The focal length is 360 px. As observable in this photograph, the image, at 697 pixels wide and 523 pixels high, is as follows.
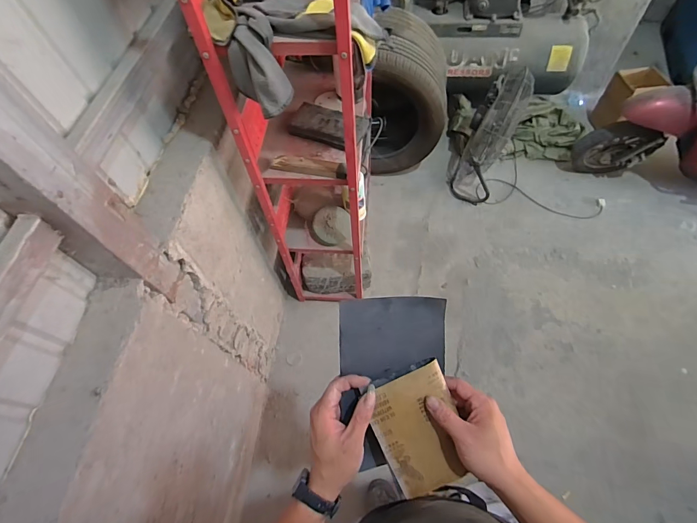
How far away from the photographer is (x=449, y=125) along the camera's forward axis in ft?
6.887

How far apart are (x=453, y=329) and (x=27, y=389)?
1372 mm

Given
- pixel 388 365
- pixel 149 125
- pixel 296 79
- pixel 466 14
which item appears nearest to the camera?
pixel 388 365

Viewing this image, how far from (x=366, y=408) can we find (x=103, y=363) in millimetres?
520

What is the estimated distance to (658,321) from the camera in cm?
154.6

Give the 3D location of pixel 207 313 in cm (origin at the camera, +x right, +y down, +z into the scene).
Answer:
(-38.5, 14.3, 99.8)

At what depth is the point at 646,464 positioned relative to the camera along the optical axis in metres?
1.300

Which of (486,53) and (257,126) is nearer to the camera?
(257,126)

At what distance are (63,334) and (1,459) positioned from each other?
0.203 meters

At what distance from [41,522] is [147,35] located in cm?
96.6

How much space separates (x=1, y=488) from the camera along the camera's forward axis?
1.813 ft

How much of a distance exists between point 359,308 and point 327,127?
758 mm

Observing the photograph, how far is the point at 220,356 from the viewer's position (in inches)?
40.95

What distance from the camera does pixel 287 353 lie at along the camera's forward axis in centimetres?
152.8

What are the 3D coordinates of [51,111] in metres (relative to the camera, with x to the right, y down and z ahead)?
(-0.532, -0.268, 0.652)

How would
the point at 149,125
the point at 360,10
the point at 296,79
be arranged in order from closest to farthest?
the point at 360,10 → the point at 149,125 → the point at 296,79

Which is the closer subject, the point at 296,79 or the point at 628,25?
the point at 296,79

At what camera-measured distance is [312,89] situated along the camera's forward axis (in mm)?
1233

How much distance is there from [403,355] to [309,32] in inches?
23.59

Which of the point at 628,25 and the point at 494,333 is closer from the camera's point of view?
the point at 494,333

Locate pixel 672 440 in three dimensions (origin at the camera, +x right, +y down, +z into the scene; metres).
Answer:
(1.179, 0.650, 1.327)

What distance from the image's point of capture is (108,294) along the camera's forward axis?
0.723 m

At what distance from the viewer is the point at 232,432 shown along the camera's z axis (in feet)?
3.766
